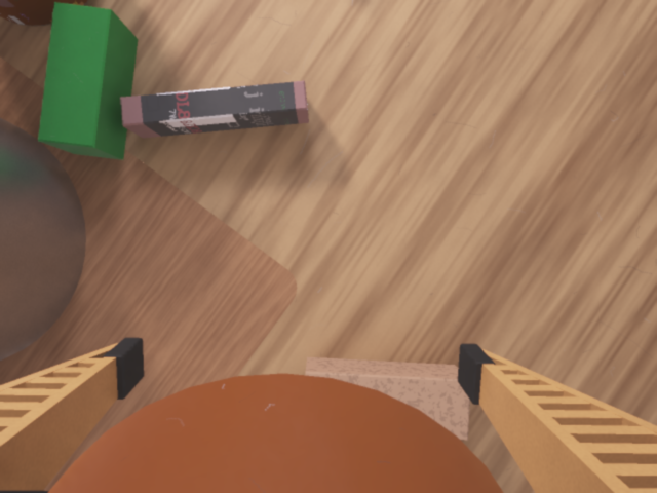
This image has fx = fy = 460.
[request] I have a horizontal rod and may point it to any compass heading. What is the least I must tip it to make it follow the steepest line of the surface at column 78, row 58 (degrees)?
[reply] 0
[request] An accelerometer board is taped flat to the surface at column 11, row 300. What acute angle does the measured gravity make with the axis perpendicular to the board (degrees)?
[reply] 87
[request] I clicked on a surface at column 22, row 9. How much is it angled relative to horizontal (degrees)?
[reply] 90
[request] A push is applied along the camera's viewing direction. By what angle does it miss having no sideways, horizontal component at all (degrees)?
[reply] 1
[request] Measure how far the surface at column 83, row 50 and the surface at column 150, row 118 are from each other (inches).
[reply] 1.6
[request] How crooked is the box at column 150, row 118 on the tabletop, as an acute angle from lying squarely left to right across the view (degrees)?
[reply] 5
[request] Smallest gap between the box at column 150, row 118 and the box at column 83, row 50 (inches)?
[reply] 0.2
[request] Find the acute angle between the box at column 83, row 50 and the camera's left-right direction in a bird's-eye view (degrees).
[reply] 83
